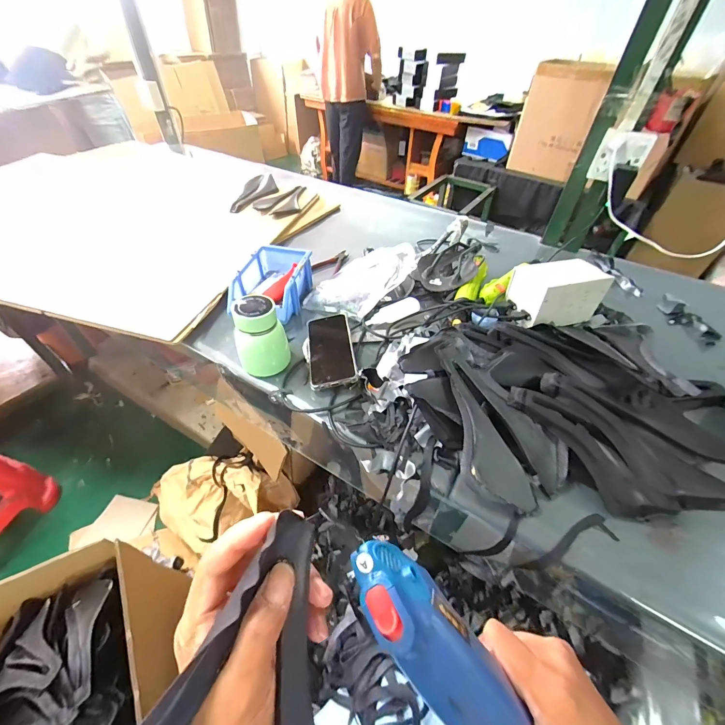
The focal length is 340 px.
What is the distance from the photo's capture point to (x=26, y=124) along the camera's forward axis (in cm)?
146.1

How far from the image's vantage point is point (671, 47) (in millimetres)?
593

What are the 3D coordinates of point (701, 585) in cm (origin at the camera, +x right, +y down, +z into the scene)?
(39.4, 25.9, 39.0)

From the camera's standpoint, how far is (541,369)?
20.73 inches

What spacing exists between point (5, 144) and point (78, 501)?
1558 mm

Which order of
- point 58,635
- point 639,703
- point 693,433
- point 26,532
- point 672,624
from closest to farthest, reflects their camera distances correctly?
point 672,624 < point 693,433 < point 58,635 < point 639,703 < point 26,532

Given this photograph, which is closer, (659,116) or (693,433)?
(693,433)

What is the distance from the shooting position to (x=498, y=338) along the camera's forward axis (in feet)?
1.875

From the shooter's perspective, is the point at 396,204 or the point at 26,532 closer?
the point at 396,204

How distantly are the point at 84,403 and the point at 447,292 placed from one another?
5.713 feet

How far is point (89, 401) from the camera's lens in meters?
1.565

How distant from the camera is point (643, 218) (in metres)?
1.909

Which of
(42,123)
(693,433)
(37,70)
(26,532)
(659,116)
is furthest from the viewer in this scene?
(42,123)

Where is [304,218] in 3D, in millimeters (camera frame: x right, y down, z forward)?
(-163, -404, 941)

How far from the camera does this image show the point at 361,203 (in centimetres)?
103.8

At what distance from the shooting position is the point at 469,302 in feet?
2.153

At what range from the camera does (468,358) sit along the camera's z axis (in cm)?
48.5

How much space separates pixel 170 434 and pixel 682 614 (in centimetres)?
170.4

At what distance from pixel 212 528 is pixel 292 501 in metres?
0.254

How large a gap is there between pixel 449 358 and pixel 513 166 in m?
2.432

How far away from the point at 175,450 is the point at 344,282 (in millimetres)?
1318

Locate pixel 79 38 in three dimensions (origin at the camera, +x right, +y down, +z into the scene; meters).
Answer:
(-1.398, -1.596, 1.652)

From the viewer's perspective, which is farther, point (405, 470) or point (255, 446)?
point (255, 446)
